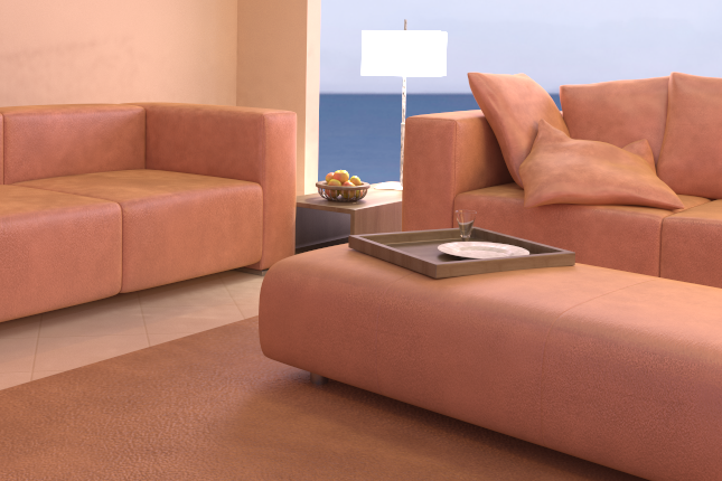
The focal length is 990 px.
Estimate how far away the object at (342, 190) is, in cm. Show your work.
Edges: (316, 186), (369, 188)
Physical size ≈ 23.0 cm
Size in the image = √((369 − 316)² + (188 − 186)²) = 53 px
Distance = focal length × physical size ÷ size in the image = 990 × 23.0 ÷ 53 = 429.6 cm
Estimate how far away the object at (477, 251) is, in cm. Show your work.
Edges: (437, 249), (529, 252)
Physical size ≈ 24.8 cm
Size in the image = √((529 − 437)² + (252 − 249)²) = 92 px
Distance = focal length × physical size ÷ size in the image = 990 × 24.8 ÷ 92 = 266.9 cm
